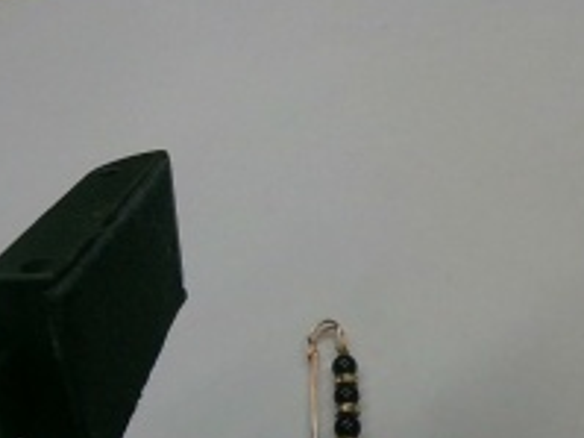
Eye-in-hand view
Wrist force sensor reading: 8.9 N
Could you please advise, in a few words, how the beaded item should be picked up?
Grip it gently by the beads.
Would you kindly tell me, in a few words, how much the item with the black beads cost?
The photo can't show that.
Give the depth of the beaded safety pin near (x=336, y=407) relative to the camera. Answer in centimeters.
19.1
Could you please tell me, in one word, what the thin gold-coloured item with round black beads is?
Pin
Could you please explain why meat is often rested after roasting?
Resting lets the meat hold on to more of its juices when it is carved.
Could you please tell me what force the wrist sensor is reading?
The wrist force sensor reads 8.9 N.
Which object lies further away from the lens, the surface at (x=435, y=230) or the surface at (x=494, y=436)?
surface at (x=435, y=230)
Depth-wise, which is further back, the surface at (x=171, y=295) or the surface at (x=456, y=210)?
surface at (x=456, y=210)
